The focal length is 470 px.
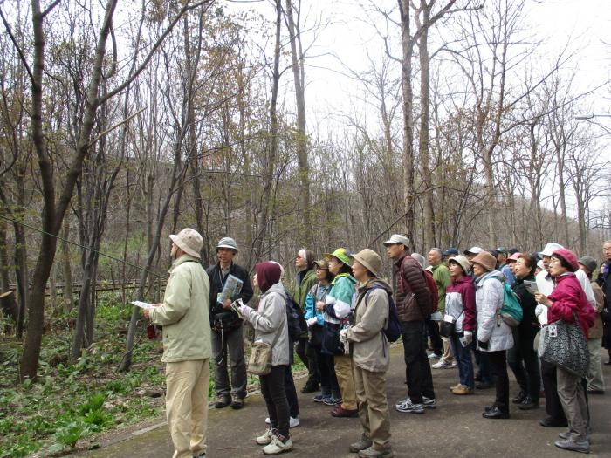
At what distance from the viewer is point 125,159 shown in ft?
32.6

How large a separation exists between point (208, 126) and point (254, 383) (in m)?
5.40

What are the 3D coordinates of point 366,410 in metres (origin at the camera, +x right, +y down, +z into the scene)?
(0.55, 1.64, 4.28)

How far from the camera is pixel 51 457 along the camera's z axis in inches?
172

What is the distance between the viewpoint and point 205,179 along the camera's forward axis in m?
10.5

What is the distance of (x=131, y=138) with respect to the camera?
1062 centimetres

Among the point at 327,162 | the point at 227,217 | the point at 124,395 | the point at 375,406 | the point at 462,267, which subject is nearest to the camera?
the point at 375,406

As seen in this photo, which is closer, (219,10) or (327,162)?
(219,10)

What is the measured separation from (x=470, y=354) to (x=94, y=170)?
7284 mm

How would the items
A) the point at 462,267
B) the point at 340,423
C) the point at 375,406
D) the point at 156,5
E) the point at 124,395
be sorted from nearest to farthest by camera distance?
the point at 375,406 → the point at 340,423 → the point at 462,267 → the point at 124,395 → the point at 156,5

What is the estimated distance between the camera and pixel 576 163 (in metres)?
29.6

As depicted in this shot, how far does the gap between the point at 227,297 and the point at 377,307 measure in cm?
209

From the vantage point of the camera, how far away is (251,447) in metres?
4.45

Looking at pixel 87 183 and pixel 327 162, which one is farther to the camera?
pixel 327 162

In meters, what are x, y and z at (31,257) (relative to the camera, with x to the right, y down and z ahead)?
(-9.64, 1.01, 16.64)

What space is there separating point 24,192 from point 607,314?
12.4m

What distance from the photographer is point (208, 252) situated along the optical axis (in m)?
10.1

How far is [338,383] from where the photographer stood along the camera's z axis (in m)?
5.53

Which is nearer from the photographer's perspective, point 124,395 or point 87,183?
point 124,395

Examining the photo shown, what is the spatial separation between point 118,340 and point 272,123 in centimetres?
649

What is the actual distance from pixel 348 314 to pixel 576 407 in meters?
2.16

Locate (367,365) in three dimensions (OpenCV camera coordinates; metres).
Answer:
(0.53, 1.18, 4.05)

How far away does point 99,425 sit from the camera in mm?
5348
